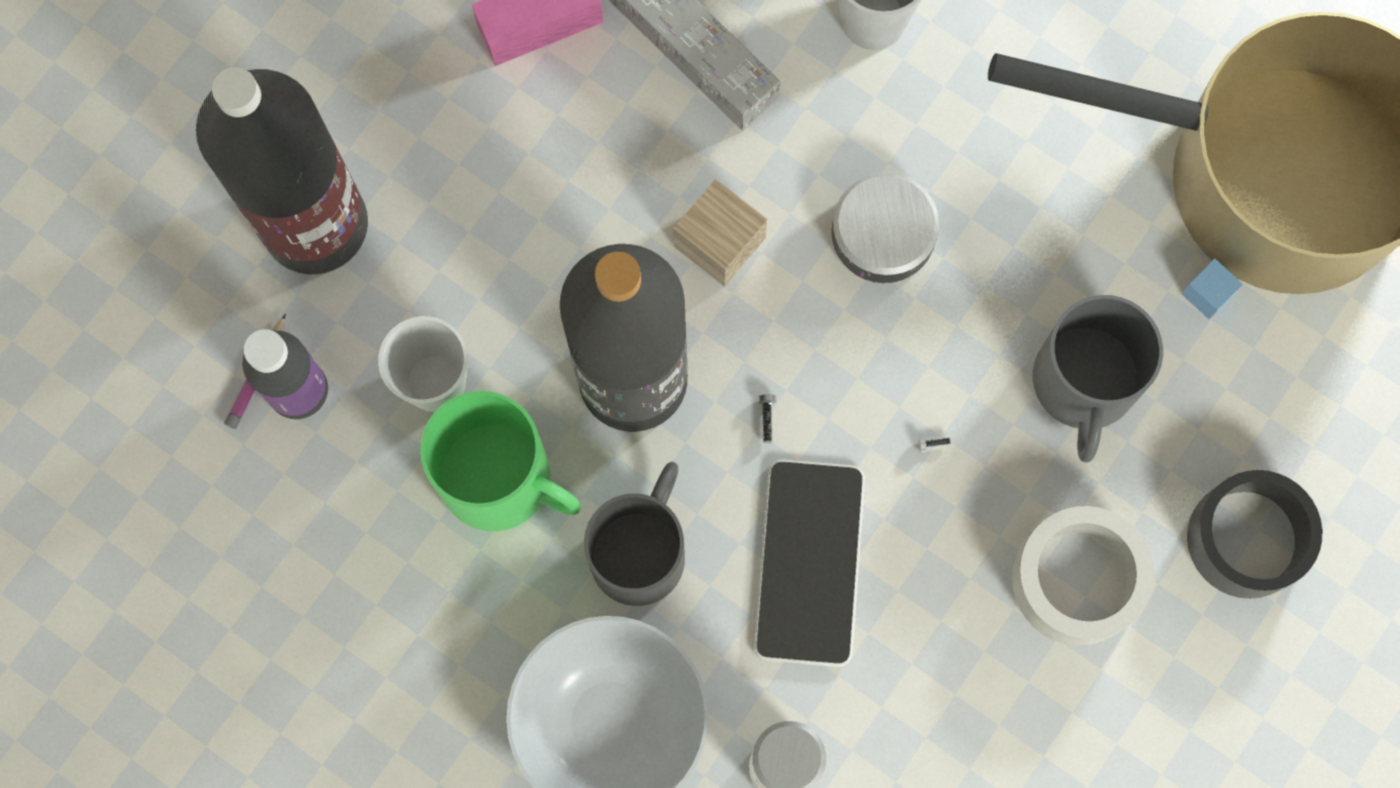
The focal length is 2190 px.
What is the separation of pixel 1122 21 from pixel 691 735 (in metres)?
0.69

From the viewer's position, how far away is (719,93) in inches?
69.79

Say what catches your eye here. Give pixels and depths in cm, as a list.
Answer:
- bottle (282, 169): 154.6 cm
- mug (637, 544): 172.5 cm

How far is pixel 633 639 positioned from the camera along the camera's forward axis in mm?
1683

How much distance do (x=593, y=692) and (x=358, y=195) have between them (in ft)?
1.43

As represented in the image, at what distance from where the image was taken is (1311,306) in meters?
1.77

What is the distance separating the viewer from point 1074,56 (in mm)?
1817

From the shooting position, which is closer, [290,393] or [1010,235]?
[290,393]

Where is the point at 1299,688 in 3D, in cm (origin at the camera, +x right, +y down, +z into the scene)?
(46.7, 22.9, 170.3)

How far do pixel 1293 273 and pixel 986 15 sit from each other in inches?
13.21

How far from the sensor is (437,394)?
175.2 cm

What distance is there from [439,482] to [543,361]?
0.13 meters

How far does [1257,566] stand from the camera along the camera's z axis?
5.656 feet

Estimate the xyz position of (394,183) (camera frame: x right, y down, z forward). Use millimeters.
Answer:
(-251, -173, 1795)

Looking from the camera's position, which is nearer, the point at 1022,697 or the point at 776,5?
the point at 1022,697

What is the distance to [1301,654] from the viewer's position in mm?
1709

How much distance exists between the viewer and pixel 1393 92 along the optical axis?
1.76 meters
